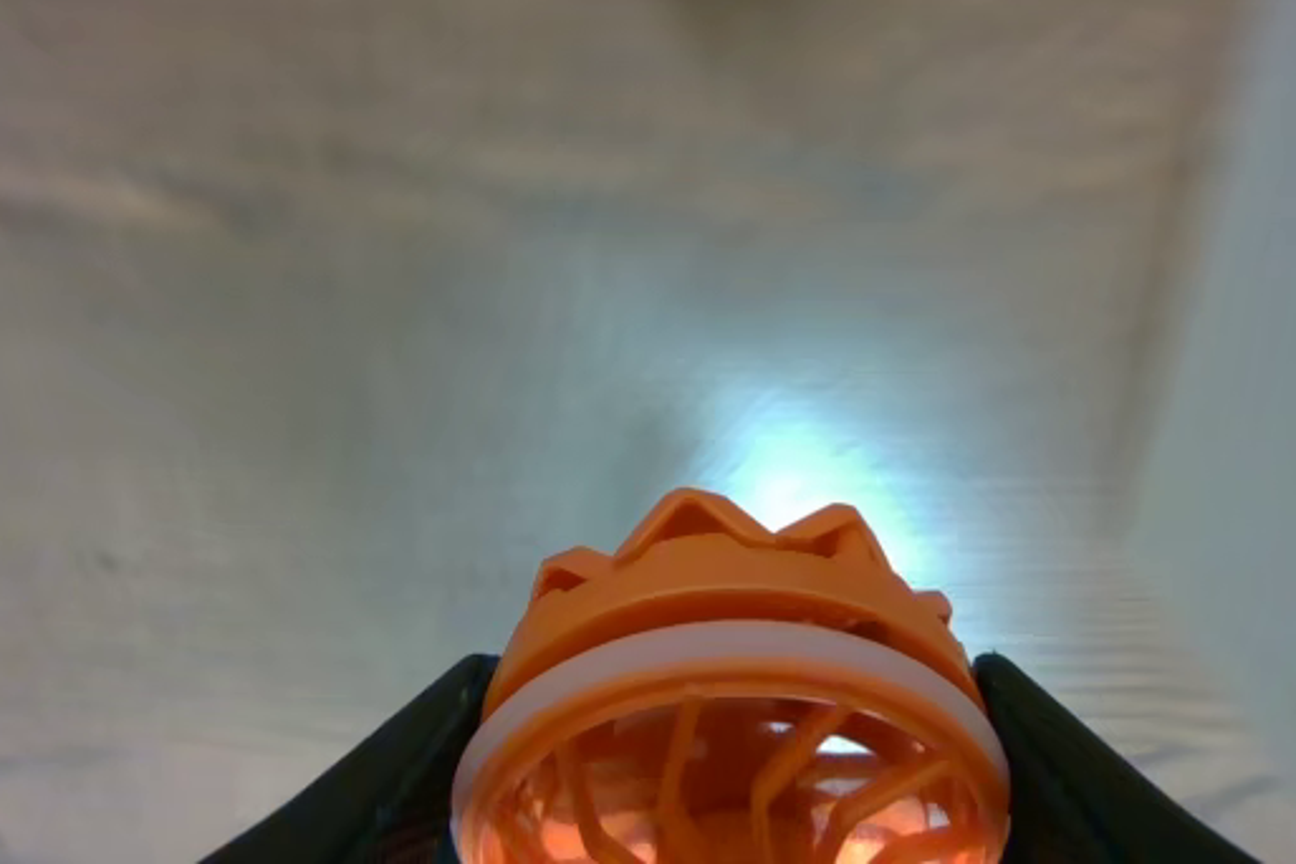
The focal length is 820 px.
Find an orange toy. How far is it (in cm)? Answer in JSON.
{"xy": [733, 708], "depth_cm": 7.0}
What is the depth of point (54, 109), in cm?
19.0
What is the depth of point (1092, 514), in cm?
23.0
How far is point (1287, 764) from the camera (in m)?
0.27
